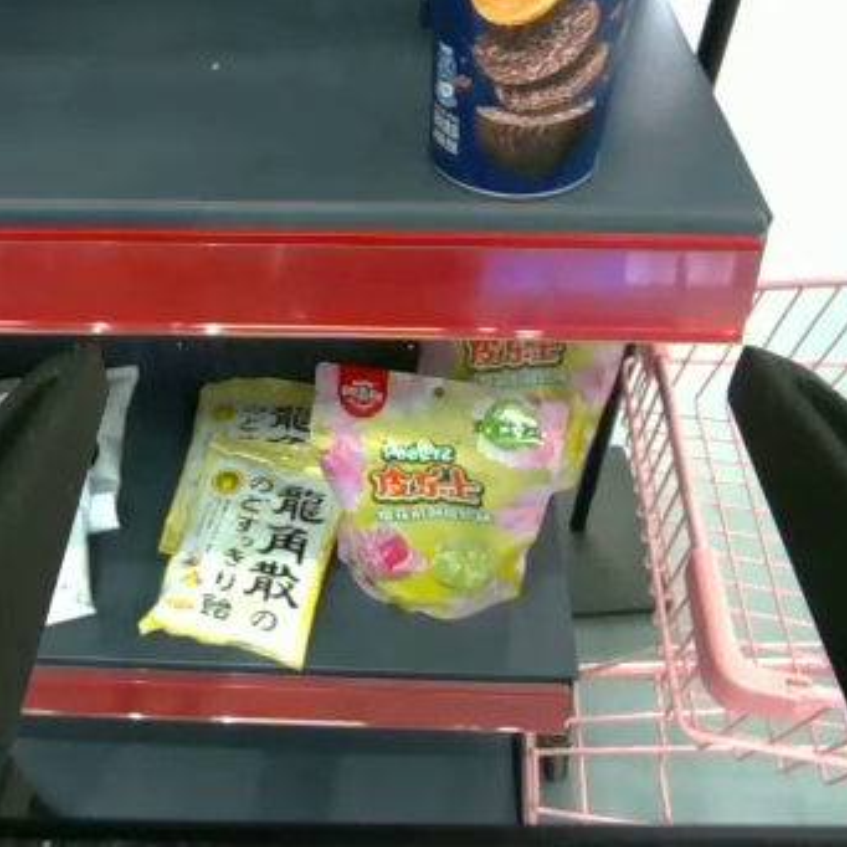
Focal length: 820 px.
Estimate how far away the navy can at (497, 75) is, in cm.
27.0
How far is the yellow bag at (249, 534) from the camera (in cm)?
69.4
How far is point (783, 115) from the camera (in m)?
2.205
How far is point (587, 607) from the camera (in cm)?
115.8
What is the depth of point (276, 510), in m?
0.670
